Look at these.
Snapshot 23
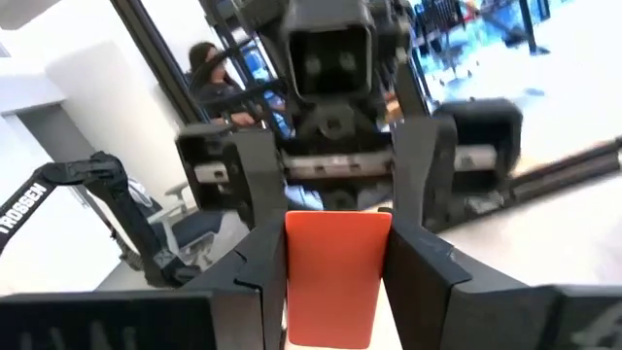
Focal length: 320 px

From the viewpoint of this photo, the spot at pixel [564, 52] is eleven feet away.
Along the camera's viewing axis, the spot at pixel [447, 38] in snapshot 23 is twelve feet out.
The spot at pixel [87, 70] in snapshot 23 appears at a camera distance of twelve feet.
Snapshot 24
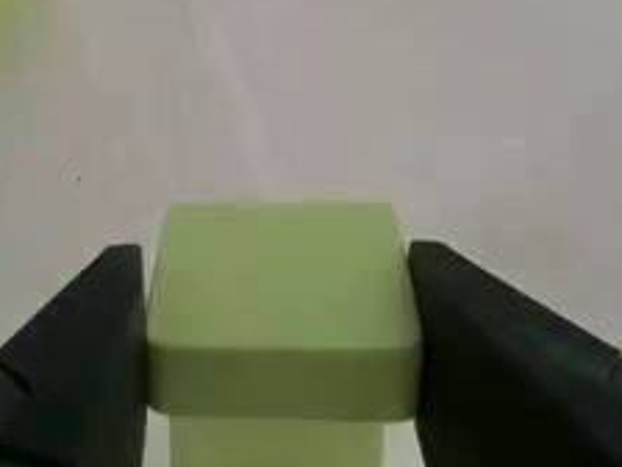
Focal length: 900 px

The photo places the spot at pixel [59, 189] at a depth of one foot.
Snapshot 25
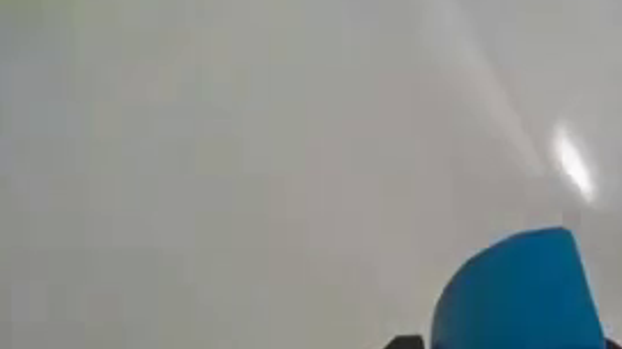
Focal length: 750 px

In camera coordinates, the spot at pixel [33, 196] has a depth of one foot.
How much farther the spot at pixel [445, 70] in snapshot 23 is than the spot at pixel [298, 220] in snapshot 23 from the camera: twelve feet.
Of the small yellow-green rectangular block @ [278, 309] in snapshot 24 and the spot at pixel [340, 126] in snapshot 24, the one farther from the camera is the spot at pixel [340, 126] in snapshot 24.
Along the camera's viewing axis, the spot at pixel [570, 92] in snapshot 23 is nine feet out.
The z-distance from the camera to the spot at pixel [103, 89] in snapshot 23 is twelve feet.
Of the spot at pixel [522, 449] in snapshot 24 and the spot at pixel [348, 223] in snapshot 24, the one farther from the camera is the spot at pixel [348, 223] in snapshot 24.
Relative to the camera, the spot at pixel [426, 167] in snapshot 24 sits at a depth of one foot.
